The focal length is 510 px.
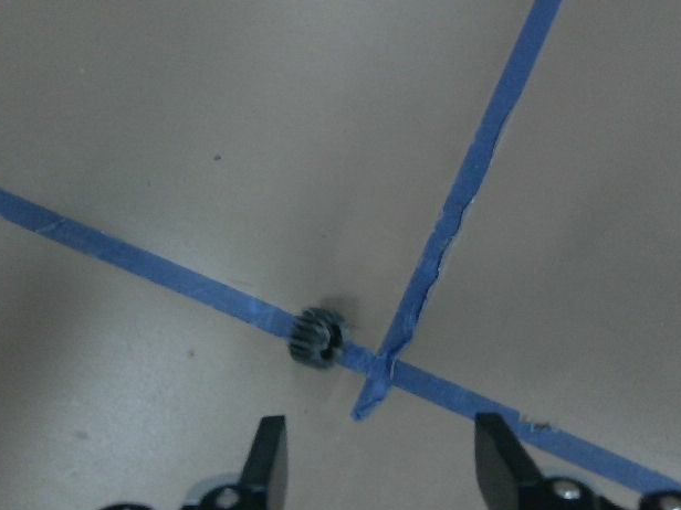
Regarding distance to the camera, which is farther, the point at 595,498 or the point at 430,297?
the point at 430,297

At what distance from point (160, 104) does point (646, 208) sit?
0.635ft

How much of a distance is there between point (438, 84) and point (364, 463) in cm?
15.0

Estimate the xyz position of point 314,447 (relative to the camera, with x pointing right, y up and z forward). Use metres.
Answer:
(-0.010, -0.074, 0.197)

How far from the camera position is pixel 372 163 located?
0.657ft

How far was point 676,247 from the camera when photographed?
20.0 centimetres

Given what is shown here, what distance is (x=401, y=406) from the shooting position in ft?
0.650

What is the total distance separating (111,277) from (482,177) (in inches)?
5.87

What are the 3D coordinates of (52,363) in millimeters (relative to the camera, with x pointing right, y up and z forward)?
(-111, -42, 197)

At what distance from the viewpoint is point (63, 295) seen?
19.8 centimetres

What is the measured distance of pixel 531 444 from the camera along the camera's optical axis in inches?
7.80

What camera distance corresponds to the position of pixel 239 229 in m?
0.199

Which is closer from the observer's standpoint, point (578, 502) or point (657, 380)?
point (578, 502)

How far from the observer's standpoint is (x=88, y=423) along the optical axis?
19.7cm

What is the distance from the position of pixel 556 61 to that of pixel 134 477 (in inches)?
9.06

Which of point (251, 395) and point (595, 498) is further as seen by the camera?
point (251, 395)

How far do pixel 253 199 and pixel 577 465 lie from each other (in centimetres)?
16.2

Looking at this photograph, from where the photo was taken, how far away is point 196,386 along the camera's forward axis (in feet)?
0.648

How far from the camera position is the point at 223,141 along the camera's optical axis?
0.656 feet

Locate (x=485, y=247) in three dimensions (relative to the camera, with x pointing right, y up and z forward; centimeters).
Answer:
(5.6, 0.3, 20.0)

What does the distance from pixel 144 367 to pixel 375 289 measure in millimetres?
94
